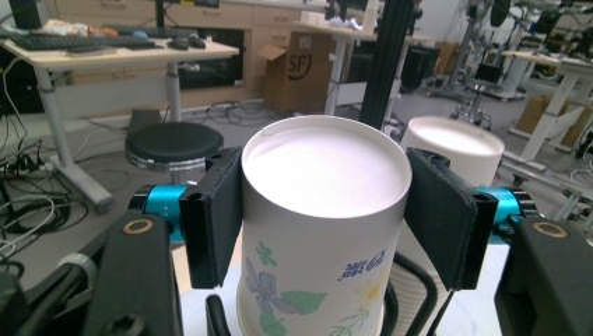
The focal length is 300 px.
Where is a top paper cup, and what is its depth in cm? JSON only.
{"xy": [322, 216], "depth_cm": 7.6}
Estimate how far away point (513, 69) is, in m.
3.79
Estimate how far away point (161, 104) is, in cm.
211.3
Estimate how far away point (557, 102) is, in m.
2.00
